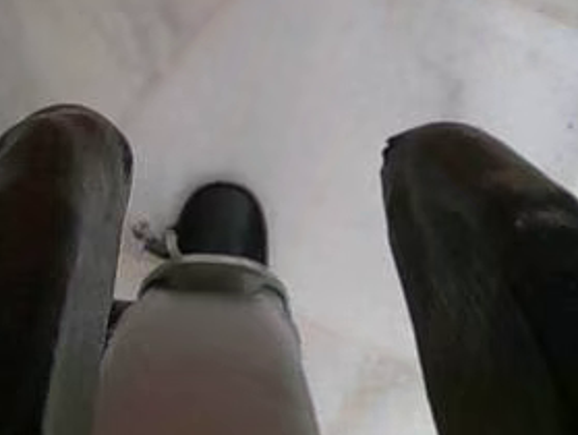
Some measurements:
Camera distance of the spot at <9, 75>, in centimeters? About 62.3 centimeters.
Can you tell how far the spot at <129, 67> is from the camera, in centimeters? About 62.9 centimeters.
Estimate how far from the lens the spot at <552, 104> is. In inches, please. About 25.9 inches.
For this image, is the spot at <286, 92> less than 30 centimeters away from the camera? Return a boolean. False
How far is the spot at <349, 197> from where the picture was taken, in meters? About 0.652 meters.
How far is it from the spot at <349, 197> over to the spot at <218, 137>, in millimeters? About 110 millimeters.
